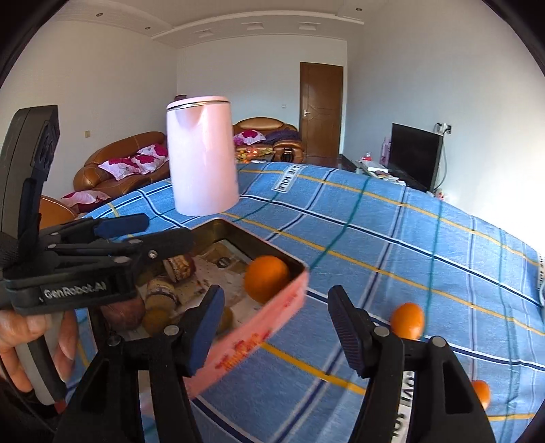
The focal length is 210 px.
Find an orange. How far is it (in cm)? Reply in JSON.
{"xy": [267, 274], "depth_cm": 19.3}
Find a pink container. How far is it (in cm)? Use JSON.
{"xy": [199, 126], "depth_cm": 29.4}
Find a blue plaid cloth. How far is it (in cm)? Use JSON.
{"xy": [388, 242], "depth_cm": 29.3}
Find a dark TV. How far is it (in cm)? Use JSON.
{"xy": [415, 150], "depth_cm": 132.6}
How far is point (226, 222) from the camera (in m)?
0.266
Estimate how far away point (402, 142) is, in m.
1.508
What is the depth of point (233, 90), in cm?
339.2
